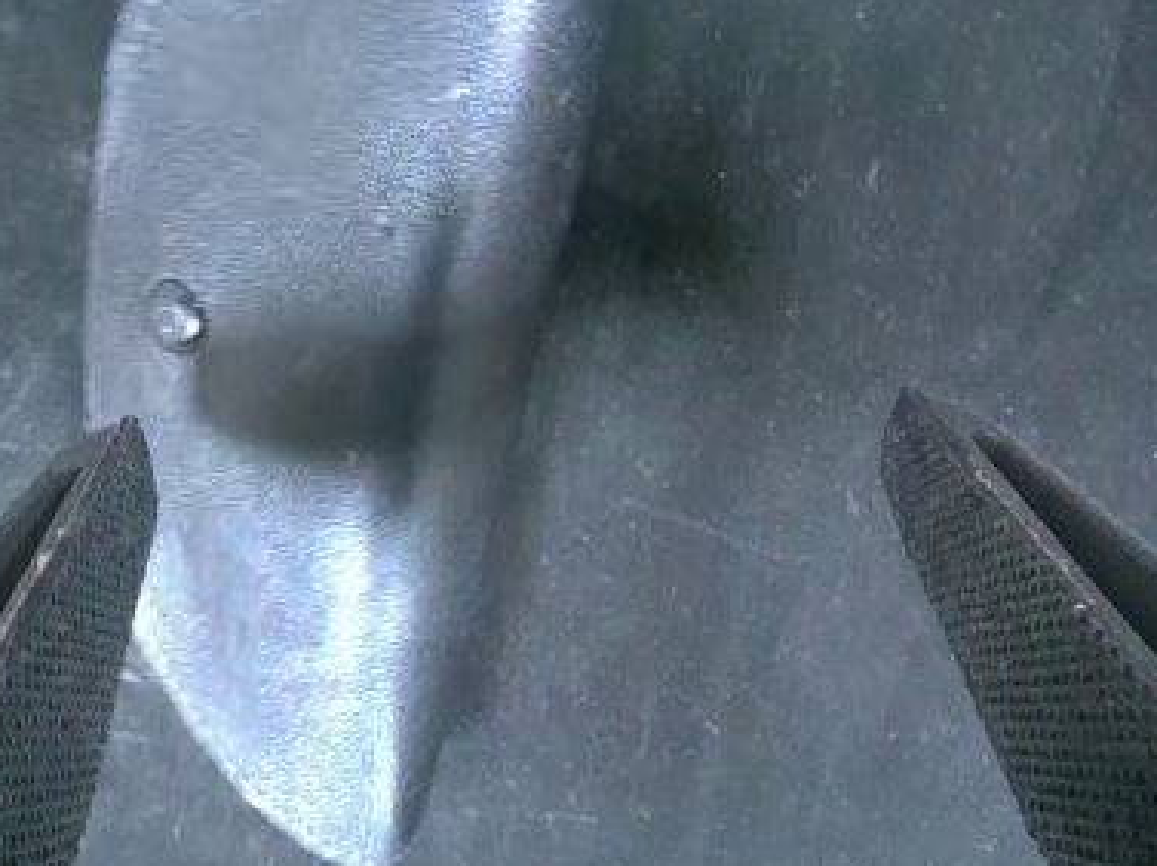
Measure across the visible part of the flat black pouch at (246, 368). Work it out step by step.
Real size ≈ 6.3 cm
Endpoints: (83, 348), (513, 402)
Size in the image = √((513 − 83)² + (402 − 348)²) = 433 px
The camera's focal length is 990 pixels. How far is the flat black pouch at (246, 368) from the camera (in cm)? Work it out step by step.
Depth = focal length × real size / size in the image = 990 × 6.3 / 433 = 14.4 cm
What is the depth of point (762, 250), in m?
0.155
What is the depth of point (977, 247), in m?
0.153
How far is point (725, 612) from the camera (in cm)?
18.1
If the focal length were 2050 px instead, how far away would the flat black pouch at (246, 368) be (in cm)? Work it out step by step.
Depth = focal length × real size / size in the image = 2050 × 6.3 / 433 = 29.8 cm
